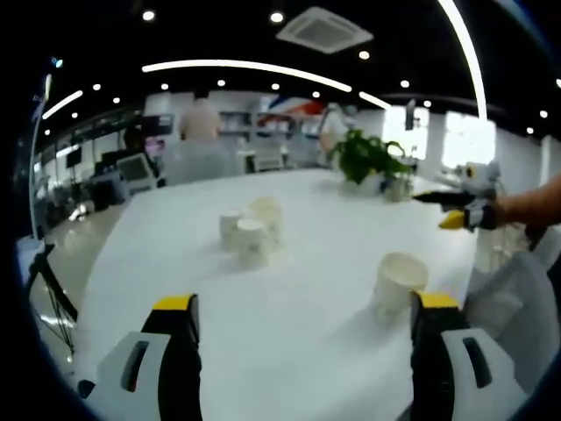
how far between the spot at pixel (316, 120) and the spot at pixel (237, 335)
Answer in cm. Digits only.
639.5
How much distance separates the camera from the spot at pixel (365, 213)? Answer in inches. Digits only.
24.8
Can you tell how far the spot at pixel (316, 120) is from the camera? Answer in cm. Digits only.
563.4
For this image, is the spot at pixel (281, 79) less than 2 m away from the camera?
nope
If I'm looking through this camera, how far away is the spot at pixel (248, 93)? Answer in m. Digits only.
4.427
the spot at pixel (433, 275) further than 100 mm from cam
yep
